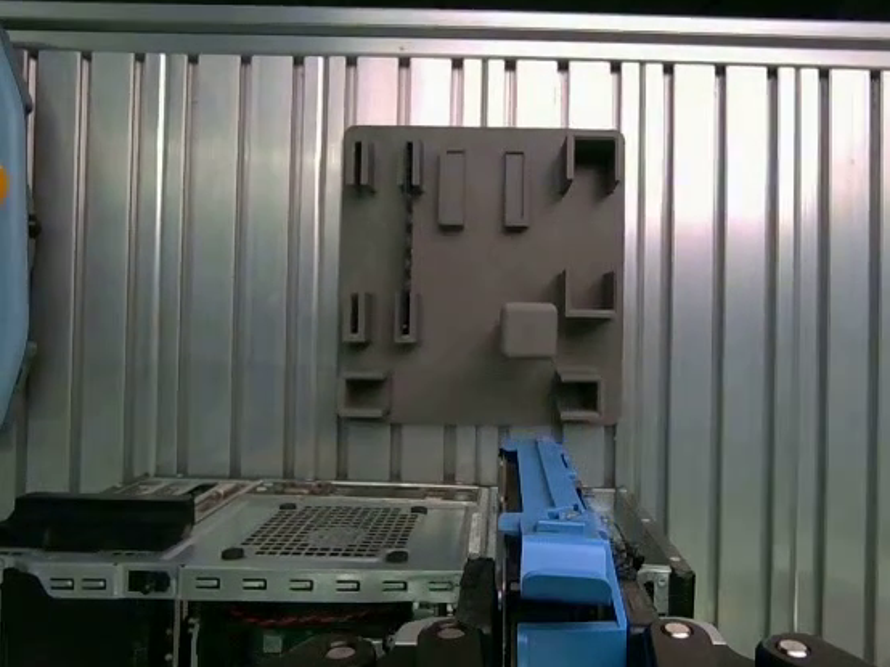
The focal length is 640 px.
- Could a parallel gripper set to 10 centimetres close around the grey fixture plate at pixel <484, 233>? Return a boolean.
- False
